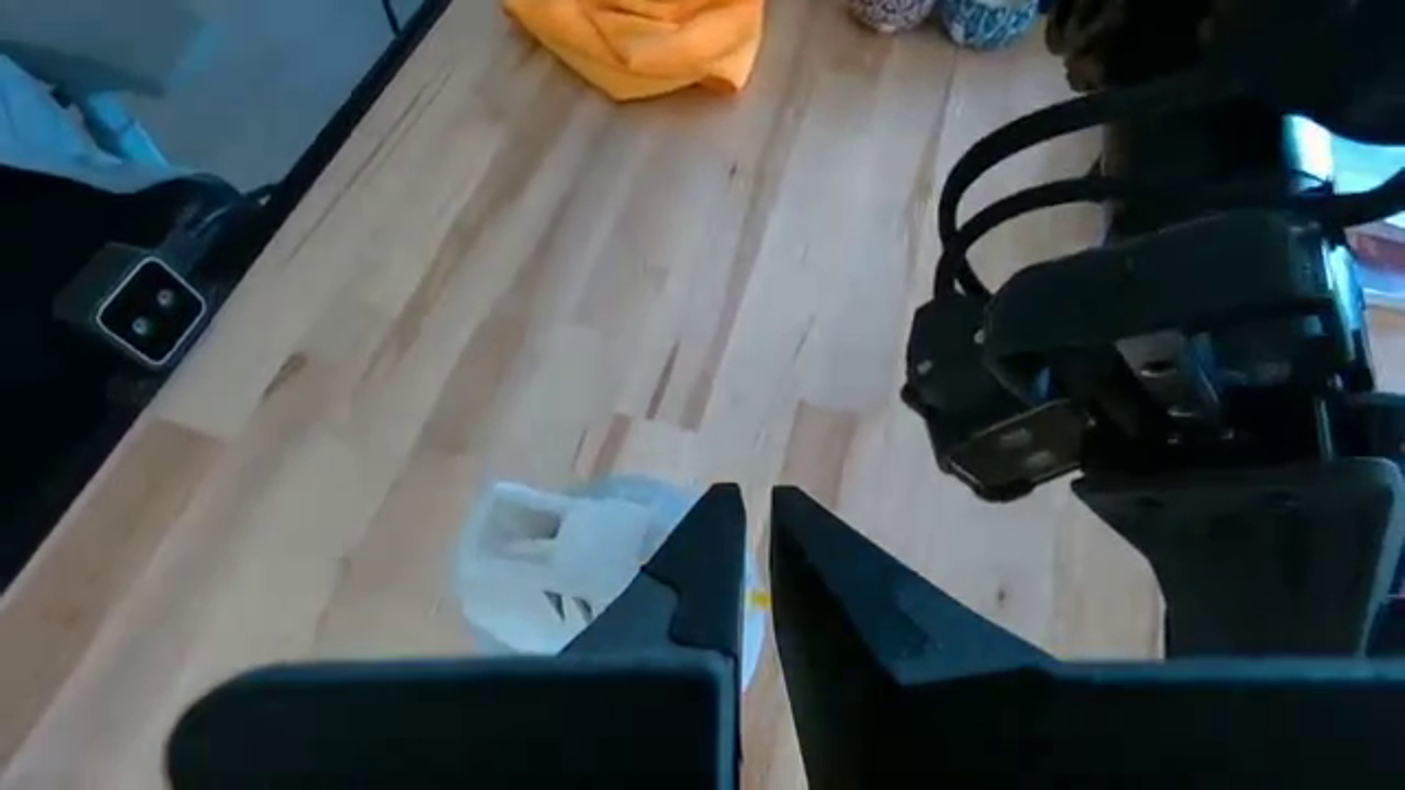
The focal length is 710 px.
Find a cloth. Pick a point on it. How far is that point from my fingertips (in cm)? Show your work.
Where the fingertips would meet: pixel (773, 515), depth ≈ 10.9 cm
Cloth: pixel (646, 47), depth ≈ 46.3 cm
Forward = object depth − fingertip depth = 46.3 − 10.9 = 35.4 cm
Right of the fingertips ≈ -4.8 cm
Down from the fingertips ≈ -24.5 cm
Total distance = √(forward² + right² + down²) = √(35.4² + (-4.8)² + (-24.5)²) = 43.3 cm
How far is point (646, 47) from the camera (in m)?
0.463
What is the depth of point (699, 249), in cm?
41.2
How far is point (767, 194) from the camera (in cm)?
43.2
